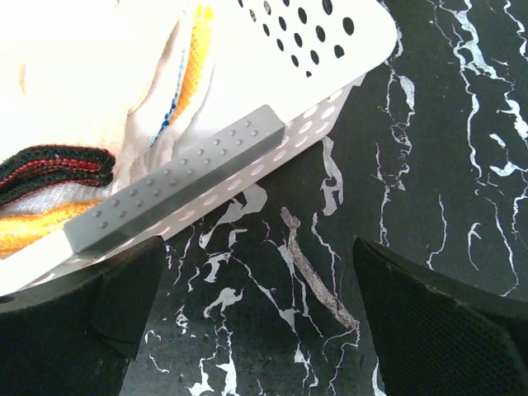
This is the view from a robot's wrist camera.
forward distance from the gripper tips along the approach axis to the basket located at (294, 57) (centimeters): 11.0
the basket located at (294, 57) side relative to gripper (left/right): right
